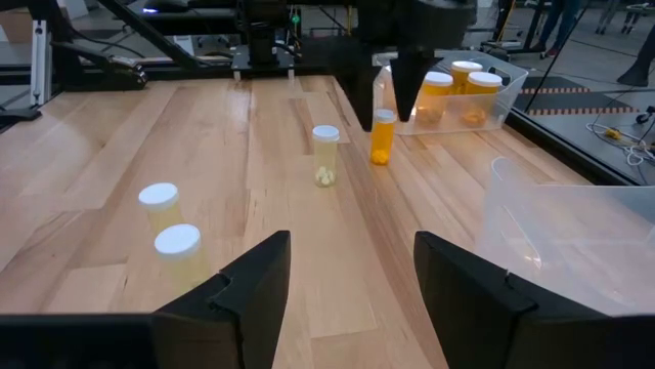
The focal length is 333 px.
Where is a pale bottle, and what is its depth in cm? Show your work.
Position in the image: (324, 154)
Opposite edges: (325, 125), (325, 186)
Size in the image = 186 − 125 = 61 px
Actual size ≈ 6.7 cm
Distance = focal length × actual size ÷ size in the image = 333 × 6.7 ÷ 61 = 36.6 cm
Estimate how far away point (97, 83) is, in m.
0.605
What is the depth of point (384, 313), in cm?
23.8
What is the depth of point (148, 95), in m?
0.592
